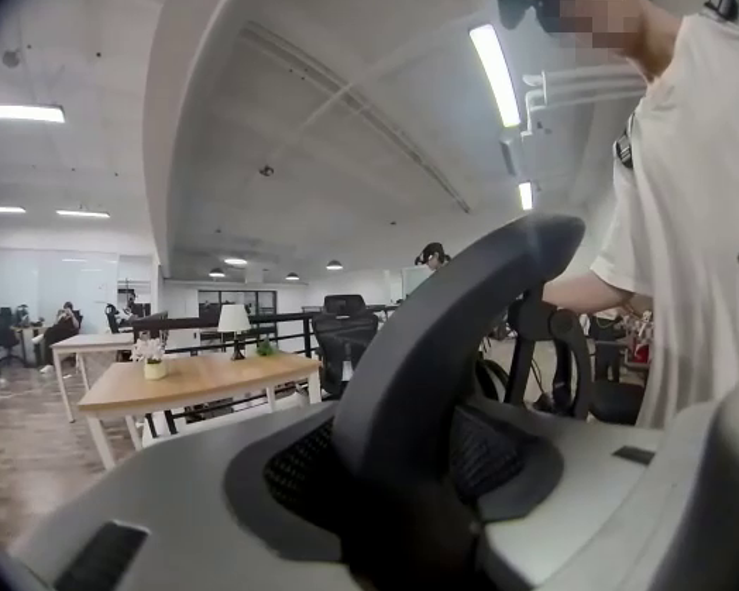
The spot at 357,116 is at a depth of 212 cm.
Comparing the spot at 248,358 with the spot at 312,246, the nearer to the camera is the spot at 248,358.
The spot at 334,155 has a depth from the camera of 303 cm.
